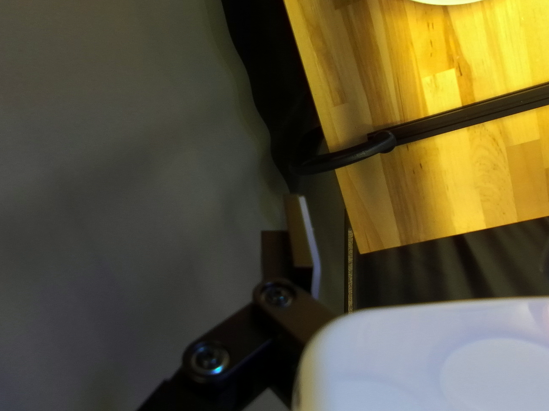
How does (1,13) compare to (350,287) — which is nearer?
(1,13)

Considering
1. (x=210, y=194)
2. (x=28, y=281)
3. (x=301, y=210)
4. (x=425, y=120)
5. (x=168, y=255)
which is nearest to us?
(x=301, y=210)

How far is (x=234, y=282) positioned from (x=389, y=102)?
24.8 cm

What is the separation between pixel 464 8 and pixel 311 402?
460mm

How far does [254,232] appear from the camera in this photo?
0.45 m

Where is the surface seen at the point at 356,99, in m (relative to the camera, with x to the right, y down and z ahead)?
(0.085, -0.112, 0.478)

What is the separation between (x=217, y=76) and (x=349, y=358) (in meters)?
0.41

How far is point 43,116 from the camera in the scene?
26.4 centimetres

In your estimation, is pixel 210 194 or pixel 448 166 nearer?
pixel 210 194

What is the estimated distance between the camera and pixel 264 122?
0.50m

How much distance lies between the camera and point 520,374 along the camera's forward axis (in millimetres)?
69

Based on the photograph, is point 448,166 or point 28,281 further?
point 448,166

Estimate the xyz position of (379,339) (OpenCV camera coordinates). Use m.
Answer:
(0.017, 0.022, 0.075)

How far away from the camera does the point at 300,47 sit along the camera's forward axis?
0.46 meters

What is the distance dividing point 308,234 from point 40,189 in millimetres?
198

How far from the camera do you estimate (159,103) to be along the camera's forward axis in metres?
0.36

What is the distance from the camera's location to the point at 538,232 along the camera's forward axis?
20.43 inches

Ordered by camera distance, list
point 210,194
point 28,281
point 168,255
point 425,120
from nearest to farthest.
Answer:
point 28,281
point 168,255
point 210,194
point 425,120

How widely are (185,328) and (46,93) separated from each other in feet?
0.63

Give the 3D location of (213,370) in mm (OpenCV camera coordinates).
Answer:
(-12, 34, 90)

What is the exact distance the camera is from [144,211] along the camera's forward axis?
32.4 centimetres

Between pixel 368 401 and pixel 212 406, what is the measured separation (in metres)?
0.04

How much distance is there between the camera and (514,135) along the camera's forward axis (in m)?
0.49
